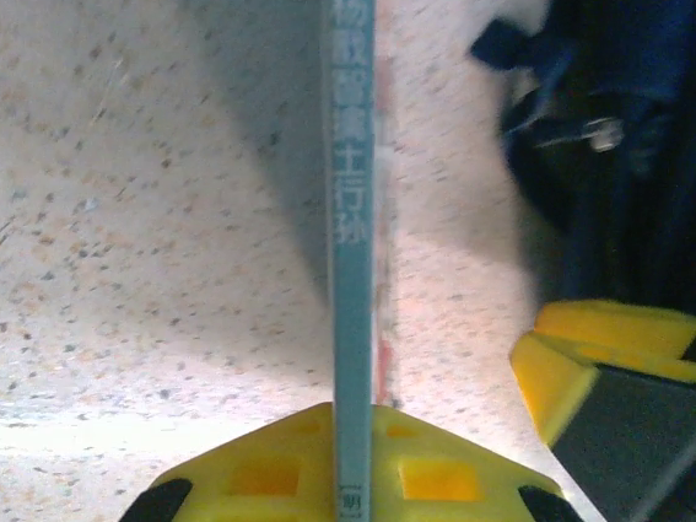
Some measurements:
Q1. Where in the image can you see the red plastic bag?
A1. I can't see the red plastic bag here.

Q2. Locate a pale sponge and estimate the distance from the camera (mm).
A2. This photo doesn't show any pale sponge.

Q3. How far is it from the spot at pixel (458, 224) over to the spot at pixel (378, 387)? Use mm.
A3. approximately 93 mm

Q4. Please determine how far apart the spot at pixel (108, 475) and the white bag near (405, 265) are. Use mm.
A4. This image doesn't seem to have a white bag in it.

